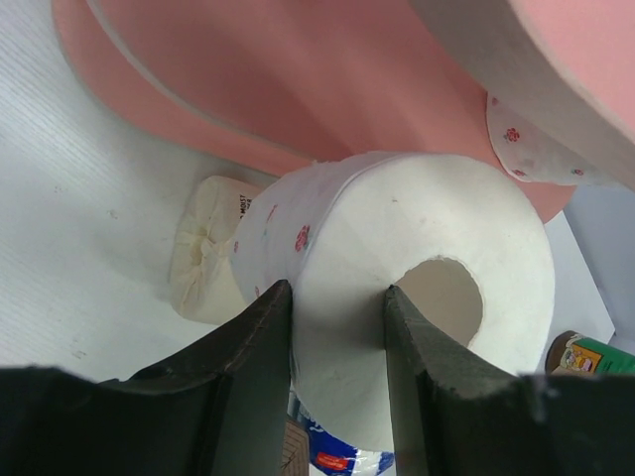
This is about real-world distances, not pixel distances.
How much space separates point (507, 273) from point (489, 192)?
0.101 ft

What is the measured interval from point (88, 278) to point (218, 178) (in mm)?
135

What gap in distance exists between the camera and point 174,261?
381 mm

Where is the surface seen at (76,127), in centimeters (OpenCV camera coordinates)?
(-18.3, -8.4, 34.4)

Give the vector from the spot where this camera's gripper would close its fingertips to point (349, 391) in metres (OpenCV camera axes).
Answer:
(0.003, 0.032, -0.008)

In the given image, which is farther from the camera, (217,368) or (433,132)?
(433,132)

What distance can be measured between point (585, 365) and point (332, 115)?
0.70 m

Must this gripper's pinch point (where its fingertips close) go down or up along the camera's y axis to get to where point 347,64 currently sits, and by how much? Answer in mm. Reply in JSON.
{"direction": "up", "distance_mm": 111}

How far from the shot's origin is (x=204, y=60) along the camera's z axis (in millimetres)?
194

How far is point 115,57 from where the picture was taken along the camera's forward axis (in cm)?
32.2

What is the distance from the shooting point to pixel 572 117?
7.5 cm

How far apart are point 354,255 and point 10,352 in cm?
33.7

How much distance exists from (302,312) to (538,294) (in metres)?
0.09

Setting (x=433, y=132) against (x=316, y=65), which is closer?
(x=316, y=65)

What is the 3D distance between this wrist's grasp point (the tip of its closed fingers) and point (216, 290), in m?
0.18

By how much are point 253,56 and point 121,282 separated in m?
0.25

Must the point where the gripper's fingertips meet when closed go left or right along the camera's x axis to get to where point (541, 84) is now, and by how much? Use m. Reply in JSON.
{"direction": "right", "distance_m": 0.029}

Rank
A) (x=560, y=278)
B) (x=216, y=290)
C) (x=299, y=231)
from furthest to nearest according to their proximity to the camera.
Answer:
(x=560, y=278) > (x=216, y=290) > (x=299, y=231)

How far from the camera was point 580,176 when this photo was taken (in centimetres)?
25.3

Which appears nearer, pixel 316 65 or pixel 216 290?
pixel 316 65

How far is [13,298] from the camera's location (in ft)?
1.12

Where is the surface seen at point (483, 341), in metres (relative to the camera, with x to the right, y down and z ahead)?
(0.061, 0.038, 0.152)

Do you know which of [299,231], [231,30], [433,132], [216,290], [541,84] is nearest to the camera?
[541,84]

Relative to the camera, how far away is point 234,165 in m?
0.41

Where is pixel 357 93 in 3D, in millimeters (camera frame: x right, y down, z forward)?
(22, -79, 234)

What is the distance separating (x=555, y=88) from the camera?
0.219 feet

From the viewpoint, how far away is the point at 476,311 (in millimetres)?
152
